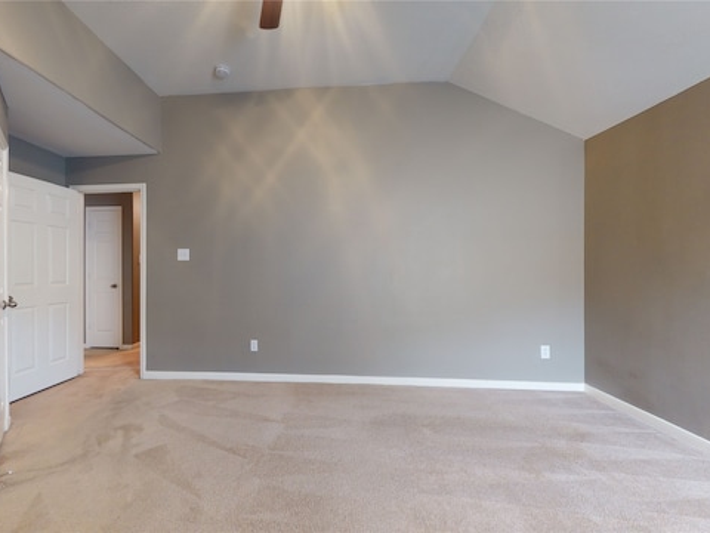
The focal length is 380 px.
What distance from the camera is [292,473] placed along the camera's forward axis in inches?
80.8

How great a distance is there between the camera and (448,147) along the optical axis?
3.72 meters

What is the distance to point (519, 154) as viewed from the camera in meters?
3.71

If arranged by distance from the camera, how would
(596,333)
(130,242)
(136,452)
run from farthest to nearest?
1. (130,242)
2. (596,333)
3. (136,452)

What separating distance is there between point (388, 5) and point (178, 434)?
323 cm

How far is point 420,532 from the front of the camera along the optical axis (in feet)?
5.44

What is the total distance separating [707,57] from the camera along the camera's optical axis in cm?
240

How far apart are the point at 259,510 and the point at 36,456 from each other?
147cm

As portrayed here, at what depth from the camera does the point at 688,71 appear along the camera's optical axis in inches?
100

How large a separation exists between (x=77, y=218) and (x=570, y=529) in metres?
4.44

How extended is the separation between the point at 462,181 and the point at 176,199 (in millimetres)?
2797

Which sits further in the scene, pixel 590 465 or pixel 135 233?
pixel 135 233

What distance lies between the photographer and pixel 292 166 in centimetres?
364

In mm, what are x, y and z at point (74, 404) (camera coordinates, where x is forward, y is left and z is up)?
(2847, 2297, -1131)

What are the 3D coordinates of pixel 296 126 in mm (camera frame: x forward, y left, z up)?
(3639, 584, 1360)

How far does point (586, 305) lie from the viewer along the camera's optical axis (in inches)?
145

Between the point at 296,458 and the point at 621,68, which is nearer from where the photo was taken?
the point at 296,458

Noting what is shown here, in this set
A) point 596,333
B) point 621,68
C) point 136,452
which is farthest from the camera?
point 596,333

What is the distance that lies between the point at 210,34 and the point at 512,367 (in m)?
3.80

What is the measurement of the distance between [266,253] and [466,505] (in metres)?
2.60

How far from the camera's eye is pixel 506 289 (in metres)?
3.72

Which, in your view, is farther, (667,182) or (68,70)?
(667,182)

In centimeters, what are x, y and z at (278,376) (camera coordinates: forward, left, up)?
(367, 77, -108)
